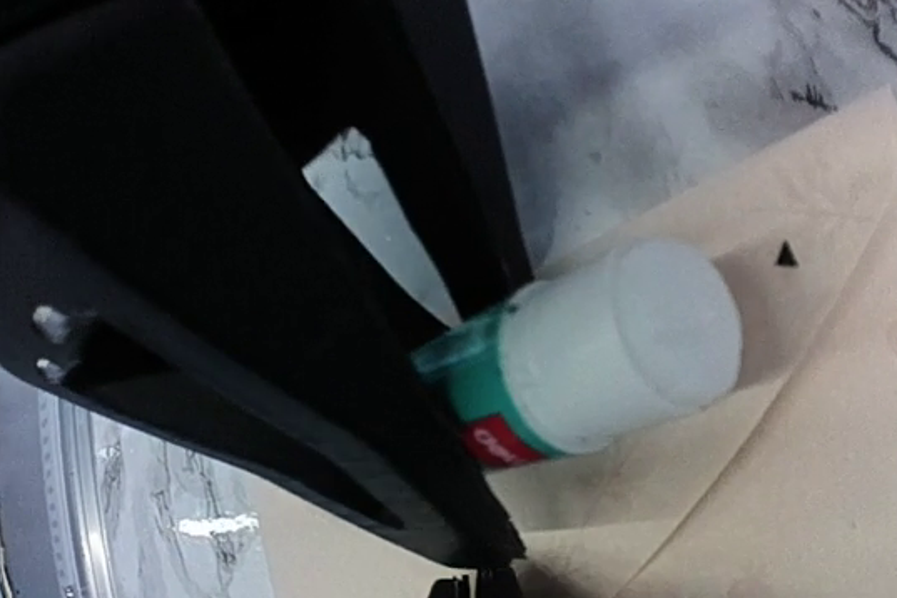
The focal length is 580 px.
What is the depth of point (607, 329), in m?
0.05
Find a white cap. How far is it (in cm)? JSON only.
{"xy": [622, 346], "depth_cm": 4.7}
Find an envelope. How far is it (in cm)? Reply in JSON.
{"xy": [607, 518], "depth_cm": 8.8}
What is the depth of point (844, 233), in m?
0.07
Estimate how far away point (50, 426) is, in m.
0.29
